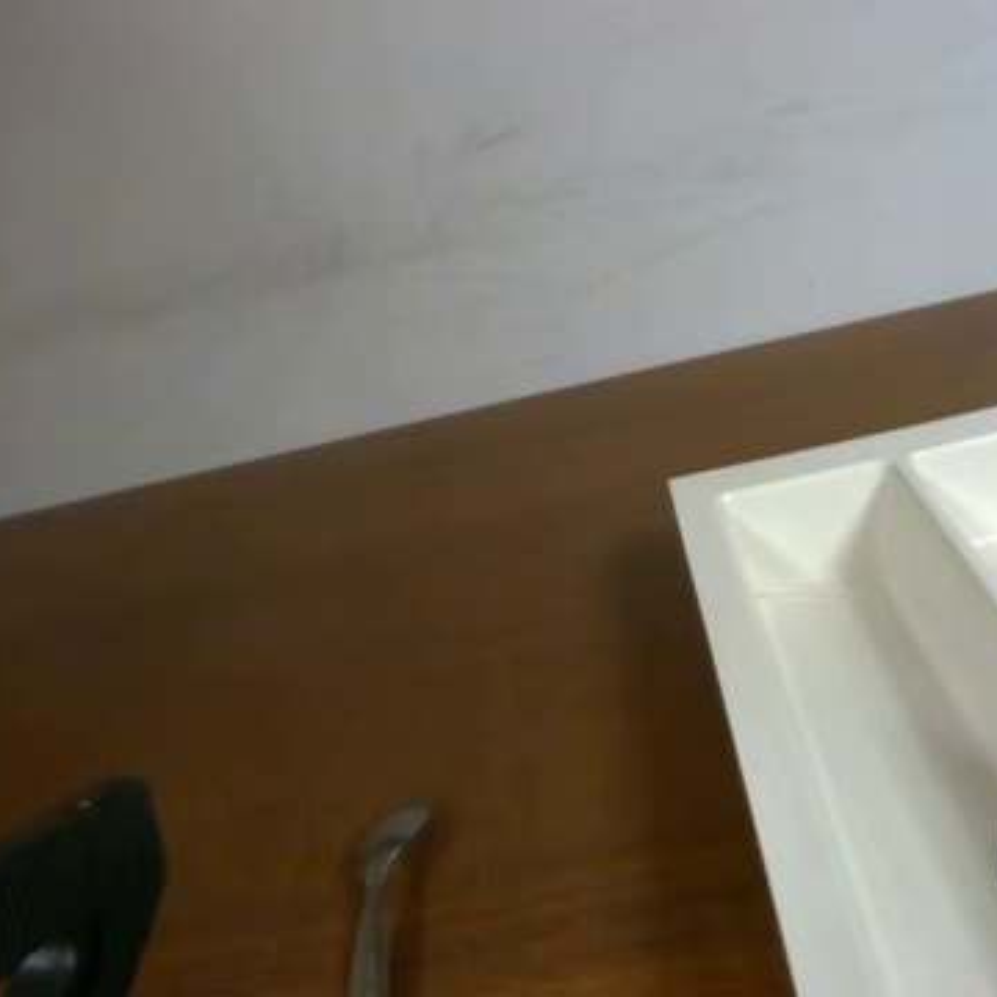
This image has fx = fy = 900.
fingertip-to-spoon displacement = left by 2.6 inches, down by 6.8 inches, forward by 6.4 inches
